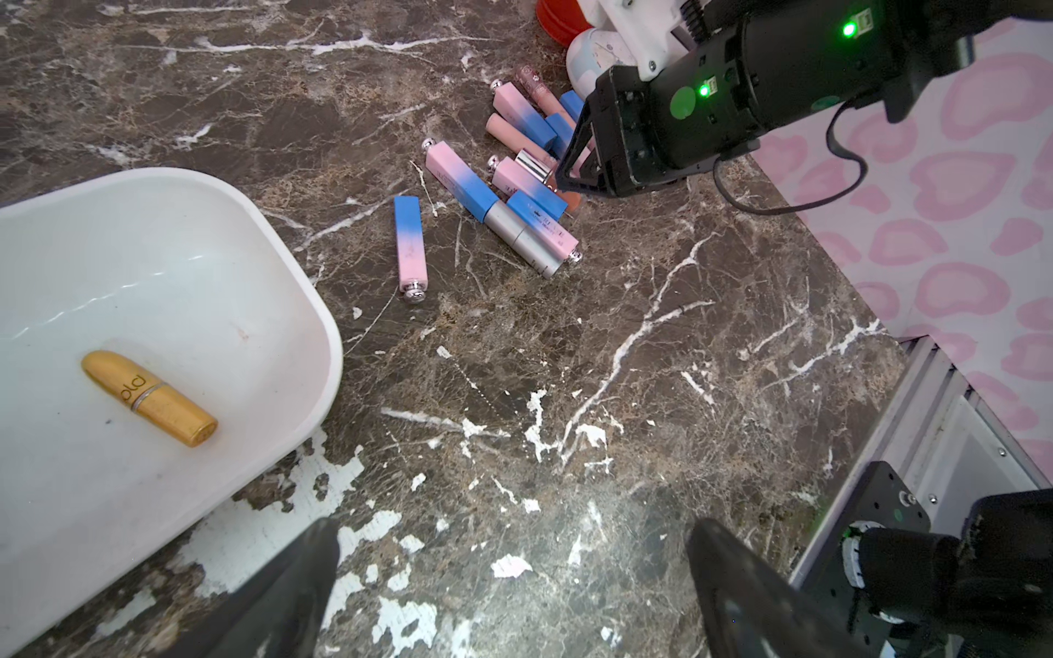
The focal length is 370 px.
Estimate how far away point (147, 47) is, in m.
0.285
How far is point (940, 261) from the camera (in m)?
0.429
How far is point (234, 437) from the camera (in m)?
0.221
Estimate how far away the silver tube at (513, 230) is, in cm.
29.7
